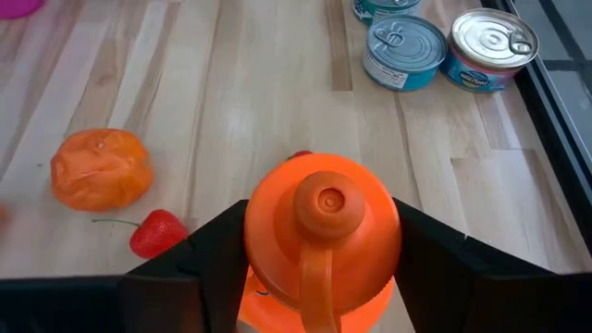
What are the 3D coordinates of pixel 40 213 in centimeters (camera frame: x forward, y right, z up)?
(27.6, -23.5, -4.5)

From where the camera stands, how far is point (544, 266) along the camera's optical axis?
249mm

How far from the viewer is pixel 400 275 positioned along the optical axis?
8.9 centimetres

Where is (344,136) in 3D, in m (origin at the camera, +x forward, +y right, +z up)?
(0.309, 0.051, 0.029)

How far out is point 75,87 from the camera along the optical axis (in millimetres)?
342

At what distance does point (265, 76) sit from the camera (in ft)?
1.135

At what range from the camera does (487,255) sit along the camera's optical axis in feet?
0.213

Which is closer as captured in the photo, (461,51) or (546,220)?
(546,220)

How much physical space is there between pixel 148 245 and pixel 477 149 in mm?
314

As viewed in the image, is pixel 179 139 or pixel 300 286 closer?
pixel 300 286

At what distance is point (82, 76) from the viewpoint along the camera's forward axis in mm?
350

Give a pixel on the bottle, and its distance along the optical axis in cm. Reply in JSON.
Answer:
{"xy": [319, 242], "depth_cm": 7.5}

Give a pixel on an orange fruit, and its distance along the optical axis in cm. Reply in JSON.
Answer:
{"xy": [99, 169], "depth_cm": 23.1}

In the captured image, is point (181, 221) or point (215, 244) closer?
point (215, 244)

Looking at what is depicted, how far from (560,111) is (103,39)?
0.525 meters

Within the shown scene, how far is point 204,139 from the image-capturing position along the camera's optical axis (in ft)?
1.015

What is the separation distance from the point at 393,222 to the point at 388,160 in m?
0.218

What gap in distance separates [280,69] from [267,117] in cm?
6.7

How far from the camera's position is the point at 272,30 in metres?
0.379

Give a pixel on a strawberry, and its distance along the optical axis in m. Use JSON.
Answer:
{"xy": [157, 232], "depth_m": 0.236}
